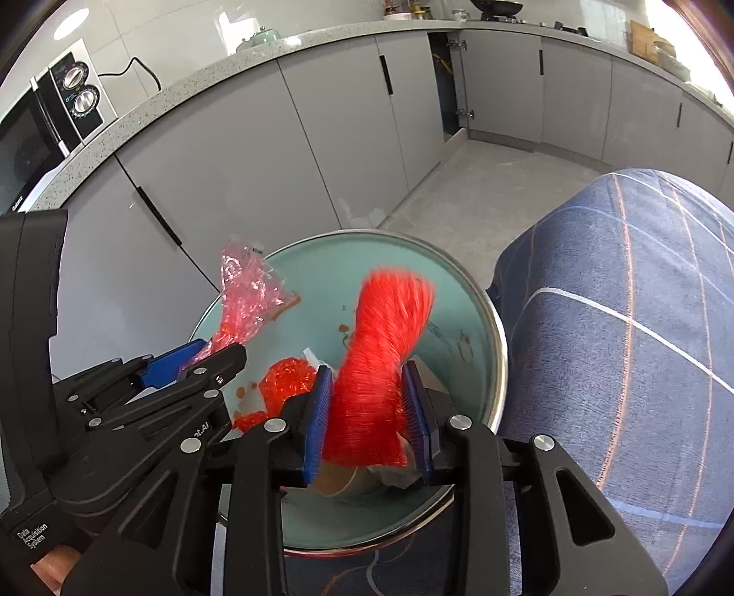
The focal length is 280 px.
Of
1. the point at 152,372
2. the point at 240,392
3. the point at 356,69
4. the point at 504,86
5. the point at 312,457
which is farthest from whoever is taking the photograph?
the point at 504,86

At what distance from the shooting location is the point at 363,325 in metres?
0.127

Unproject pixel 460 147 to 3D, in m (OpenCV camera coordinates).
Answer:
(0.575, -0.902, 1.426)

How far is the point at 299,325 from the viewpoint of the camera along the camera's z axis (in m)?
0.277

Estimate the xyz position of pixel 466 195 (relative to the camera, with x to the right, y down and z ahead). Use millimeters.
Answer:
(466, -474, 1154)

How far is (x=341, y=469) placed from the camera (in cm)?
22.3

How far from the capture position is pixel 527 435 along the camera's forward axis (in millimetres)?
95

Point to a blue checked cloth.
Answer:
(620, 321)

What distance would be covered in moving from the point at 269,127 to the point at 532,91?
1.393 metres

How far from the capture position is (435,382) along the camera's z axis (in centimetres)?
26.1

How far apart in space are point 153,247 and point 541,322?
581 mm

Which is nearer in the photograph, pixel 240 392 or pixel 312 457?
pixel 312 457

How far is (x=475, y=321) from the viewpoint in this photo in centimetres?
16.0

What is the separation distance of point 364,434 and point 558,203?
1380 mm

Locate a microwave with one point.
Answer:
[54,119]

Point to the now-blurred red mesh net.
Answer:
(383,367)

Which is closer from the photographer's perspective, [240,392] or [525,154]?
[240,392]

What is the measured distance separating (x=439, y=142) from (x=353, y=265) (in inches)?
48.65

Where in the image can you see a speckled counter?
(192,83)

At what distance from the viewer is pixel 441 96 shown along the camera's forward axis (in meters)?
1.285

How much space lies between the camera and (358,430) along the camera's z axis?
0.102 meters
